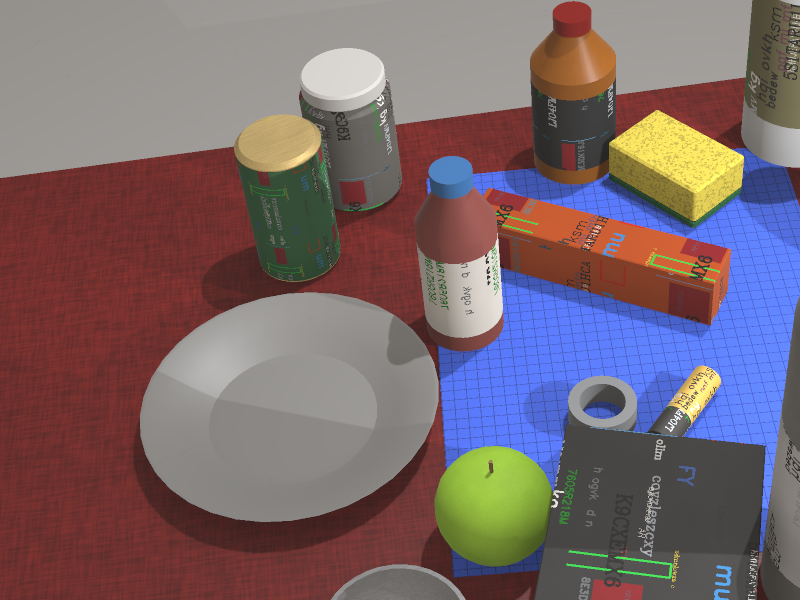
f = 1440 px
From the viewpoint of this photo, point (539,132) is 1172 mm away.
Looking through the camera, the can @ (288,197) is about 1074 mm away.
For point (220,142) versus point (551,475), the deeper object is point (220,142).
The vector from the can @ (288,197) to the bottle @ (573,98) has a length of 239 mm.
